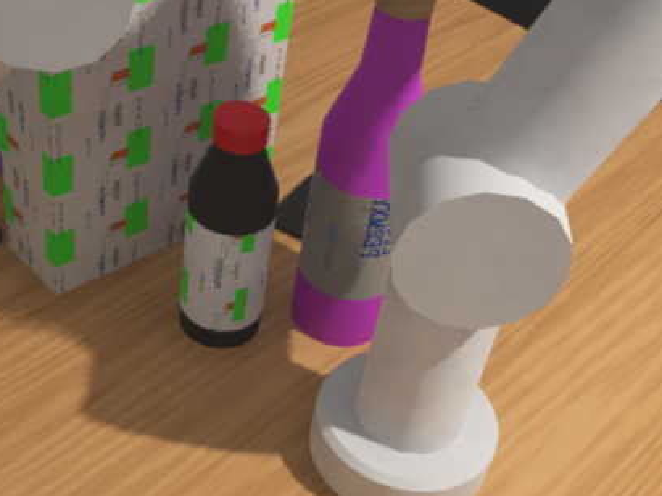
Euclidean the surface at (372, 234)–the bottle near (229, 229) (centimetres): 8.0
camera range to the bottle near (229, 229) (centimetres): 58.4
the surface at (417, 458) z-depth (centimetres): 55.8
the surface at (245, 229) range from camera (centimetres): 58.6
